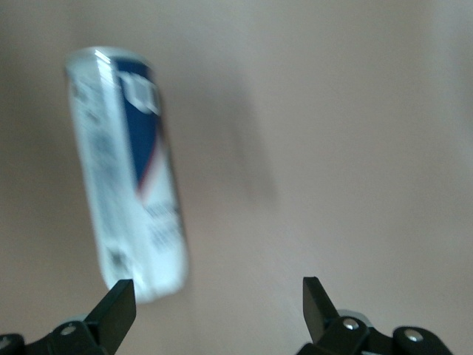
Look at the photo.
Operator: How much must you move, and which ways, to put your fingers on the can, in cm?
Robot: 8.4 centimetres to the left, 10.8 centimetres up and 7.2 centimetres forward
